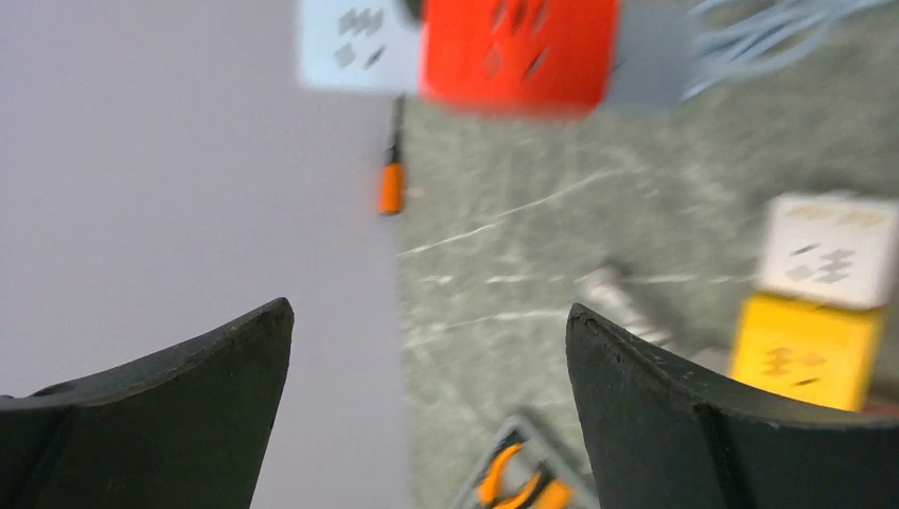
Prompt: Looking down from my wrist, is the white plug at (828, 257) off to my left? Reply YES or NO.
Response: NO

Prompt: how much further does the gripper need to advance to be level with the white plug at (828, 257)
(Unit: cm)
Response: 7.7 cm

